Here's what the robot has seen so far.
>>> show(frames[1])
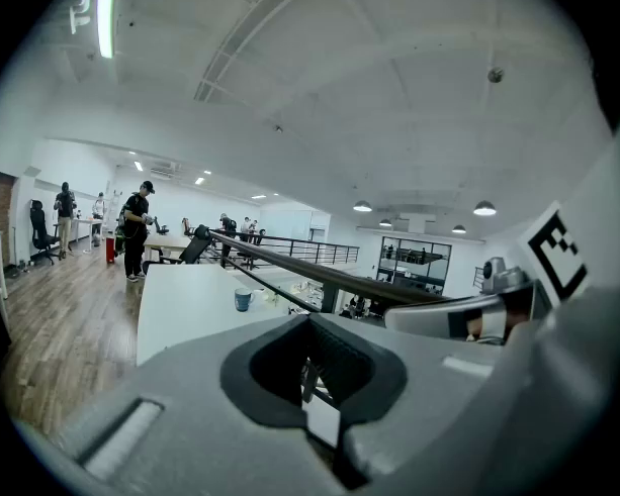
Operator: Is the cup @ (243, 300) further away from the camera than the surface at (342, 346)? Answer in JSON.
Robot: {"value": true}
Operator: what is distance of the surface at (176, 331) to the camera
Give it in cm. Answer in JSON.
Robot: {"value_cm": 34}
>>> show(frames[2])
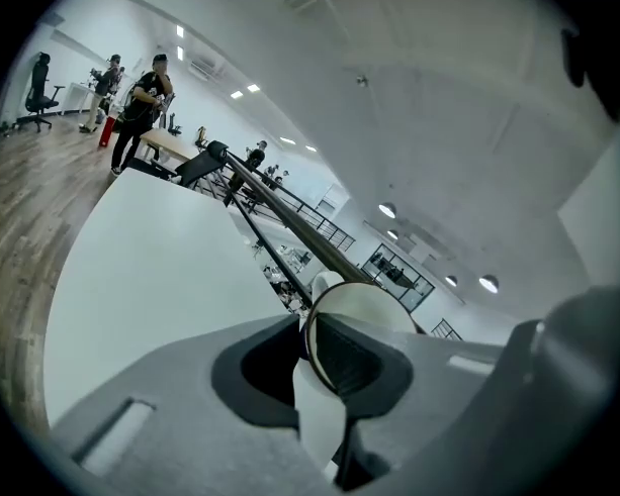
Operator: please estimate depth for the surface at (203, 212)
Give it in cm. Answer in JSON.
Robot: {"value_cm": 66}
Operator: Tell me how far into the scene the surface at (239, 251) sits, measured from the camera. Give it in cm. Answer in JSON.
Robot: {"value_cm": 65}
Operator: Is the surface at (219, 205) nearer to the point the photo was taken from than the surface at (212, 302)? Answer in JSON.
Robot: {"value": false}
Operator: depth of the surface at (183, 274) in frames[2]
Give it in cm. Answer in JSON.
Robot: {"value_cm": 35}
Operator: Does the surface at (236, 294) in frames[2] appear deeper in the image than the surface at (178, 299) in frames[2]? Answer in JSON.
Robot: {"value": true}
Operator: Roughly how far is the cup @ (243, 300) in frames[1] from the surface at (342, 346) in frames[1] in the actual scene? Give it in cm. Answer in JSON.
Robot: {"value_cm": 61}
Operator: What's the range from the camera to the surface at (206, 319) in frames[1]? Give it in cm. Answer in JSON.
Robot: {"value_cm": 45}
